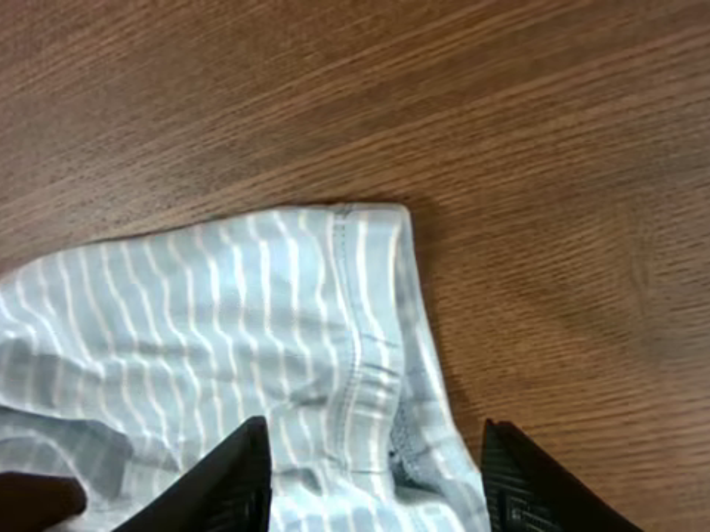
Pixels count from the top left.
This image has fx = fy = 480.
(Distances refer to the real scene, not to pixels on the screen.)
The distance separating the point at column 522, row 308 and the point at column 14, row 399 is roughly 213 mm.
Looking at the point at column 153, row 494 and the point at column 416, row 476, the one further back is the point at column 153, row 494.
Between the point at column 416, row 476 and the point at column 445, row 126, the distance is 126 mm.
The point at column 157, row 21 lies at roughly 166 mm from the camera.
Of the point at column 228, row 398 and the point at column 522, row 308, the one sitting further away is the point at column 228, row 398.
